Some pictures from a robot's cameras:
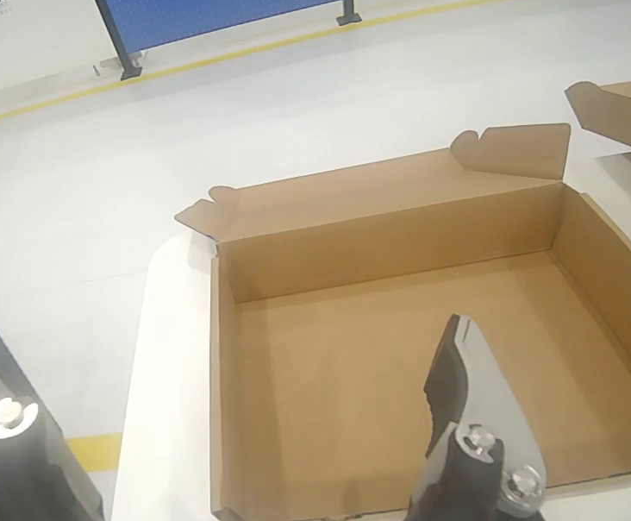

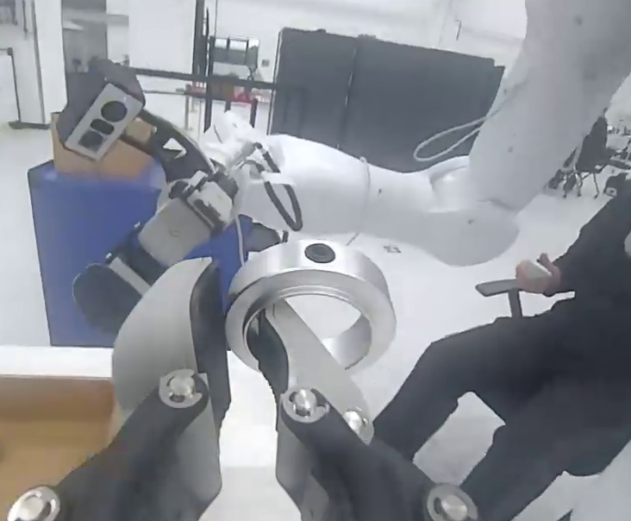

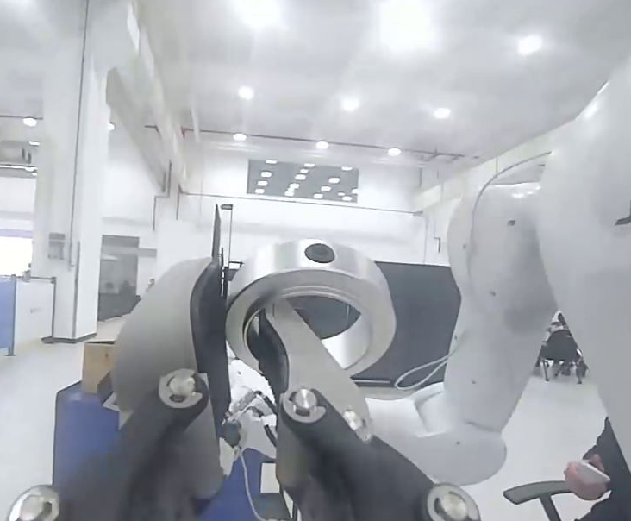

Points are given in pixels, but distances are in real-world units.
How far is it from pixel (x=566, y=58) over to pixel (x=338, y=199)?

395 centimeters or so.

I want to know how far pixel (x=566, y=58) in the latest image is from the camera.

About 643 centimeters.

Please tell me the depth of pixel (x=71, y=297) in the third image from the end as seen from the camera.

151 centimeters.

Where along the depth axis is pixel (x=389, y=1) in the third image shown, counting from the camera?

About 560 centimeters from the camera.

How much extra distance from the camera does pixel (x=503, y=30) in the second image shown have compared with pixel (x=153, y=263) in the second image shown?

By about 584 centimeters.

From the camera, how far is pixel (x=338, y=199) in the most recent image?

825 centimeters from the camera.

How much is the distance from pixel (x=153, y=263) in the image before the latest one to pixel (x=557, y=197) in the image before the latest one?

689 centimeters

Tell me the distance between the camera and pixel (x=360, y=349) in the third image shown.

14 centimeters or so.

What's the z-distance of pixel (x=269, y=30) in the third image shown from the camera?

Approximately 607 centimeters.

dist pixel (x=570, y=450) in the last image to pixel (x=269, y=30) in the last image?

Looks like 612 centimeters.

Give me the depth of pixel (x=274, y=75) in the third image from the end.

The camera is 265 centimeters from pixel (x=274, y=75) in the third image from the end.

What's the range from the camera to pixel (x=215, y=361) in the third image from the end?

It's about 29 centimeters away.

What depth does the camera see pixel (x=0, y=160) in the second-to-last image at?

Somewhere near 399 centimeters.

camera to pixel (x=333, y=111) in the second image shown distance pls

That's 401 centimeters.

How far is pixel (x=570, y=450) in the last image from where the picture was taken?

Close to 353 centimeters.

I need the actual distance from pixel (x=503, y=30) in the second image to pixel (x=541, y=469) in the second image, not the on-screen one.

~663 centimeters

